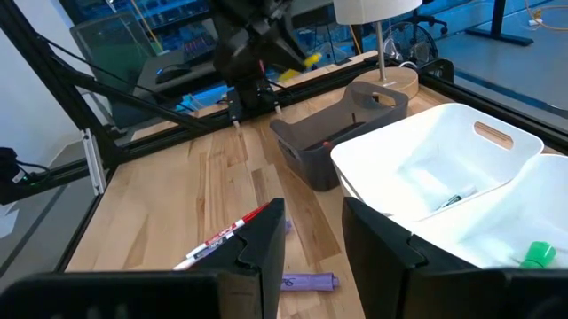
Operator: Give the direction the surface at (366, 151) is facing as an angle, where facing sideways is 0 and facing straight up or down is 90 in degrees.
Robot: 4
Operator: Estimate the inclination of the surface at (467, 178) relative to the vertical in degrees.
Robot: 86
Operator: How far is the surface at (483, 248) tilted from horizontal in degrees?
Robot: 2
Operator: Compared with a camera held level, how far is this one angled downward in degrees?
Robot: 34
